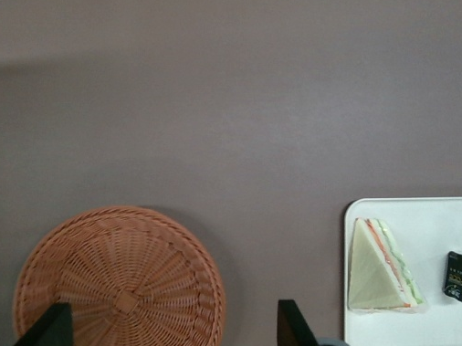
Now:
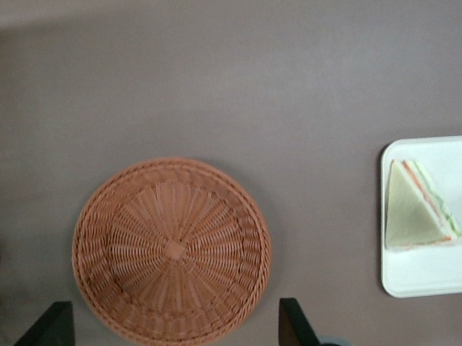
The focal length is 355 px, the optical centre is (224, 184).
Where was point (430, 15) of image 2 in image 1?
[393, 78]
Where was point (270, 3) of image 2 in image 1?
[238, 58]
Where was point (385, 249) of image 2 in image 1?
[348, 310]
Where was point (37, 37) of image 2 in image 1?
[3, 78]
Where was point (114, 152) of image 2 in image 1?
[71, 196]
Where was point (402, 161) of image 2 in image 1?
[365, 219]
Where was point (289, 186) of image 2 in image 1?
[250, 240]
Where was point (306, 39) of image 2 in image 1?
[272, 95]
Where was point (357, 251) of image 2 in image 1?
[319, 311]
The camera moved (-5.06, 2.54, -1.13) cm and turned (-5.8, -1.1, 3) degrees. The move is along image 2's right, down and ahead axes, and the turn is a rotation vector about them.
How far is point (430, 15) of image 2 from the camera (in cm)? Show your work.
Same point in image 1: (393, 78)
Lens distortion: small
Without the rotation = (393, 78) rotated by (5.8, 1.1, -3) degrees = (401, 27)
Parallax in x = 401 - 430 = -29 px
Pixels from centre = 401 - 224 = 177 px
Depth = (focal length × move right - pixels from centre × move ahead) / parallax = (355 × (-5.06) - 177 × (-1.13)) / (-29) = (-1796.3 - (-200.01)) / (-29) = -1596.29 / (-29) = 55.0 cm
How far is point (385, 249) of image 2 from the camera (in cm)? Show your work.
Same point in image 1: (348, 310)
Lens distortion: small
Without the rotation = (348, 310) rotated by (5.8, 1.1, -3) degrees = (357, 265)
Parallax in x = 357 - 385 = -28 px
Pixels from centre = 357 - 224 = 133 px
Depth = (focal length × move right - pixels from centre × move ahead) / parallax = (355 × (-5.06) - 133 × (-1.13)) / (-28) = (-1796.3 - (-150.29)) / (-28) = -1646.01 / (-28) = 58.8 cm
